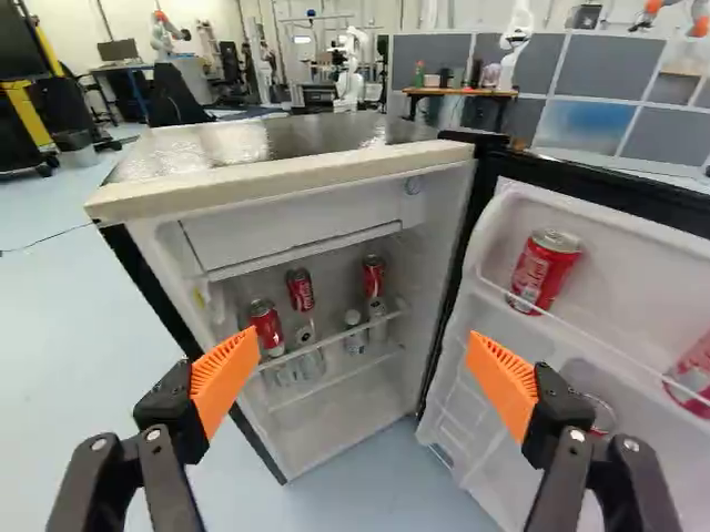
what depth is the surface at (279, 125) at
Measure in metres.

The surface at (279, 125) appears at a camera distance of 0.477m.

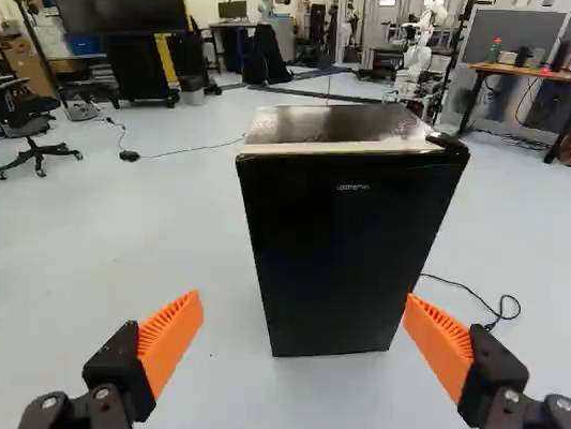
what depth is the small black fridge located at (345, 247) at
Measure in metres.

The small black fridge located at (345, 247) appears at a camera distance of 0.639m.

